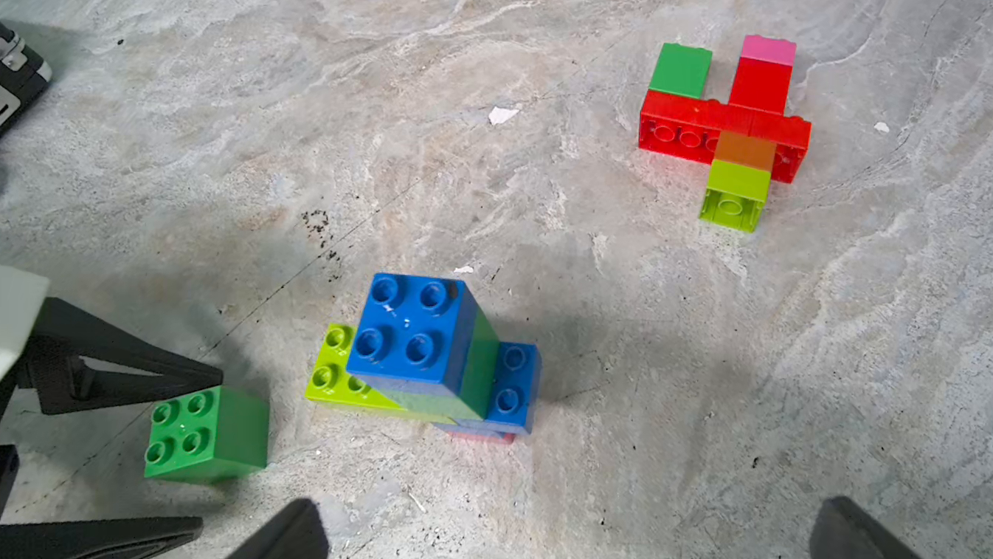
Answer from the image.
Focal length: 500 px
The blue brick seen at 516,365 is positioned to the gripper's left.
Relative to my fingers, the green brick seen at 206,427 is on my left.
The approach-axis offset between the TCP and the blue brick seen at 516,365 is 10.3 centimeters.
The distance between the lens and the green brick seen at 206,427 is 23.6 centimeters.
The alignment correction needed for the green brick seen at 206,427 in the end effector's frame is 16.8 centimeters left and 9.0 centimeters down.
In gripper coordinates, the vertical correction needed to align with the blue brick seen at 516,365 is 4.9 centimeters down.
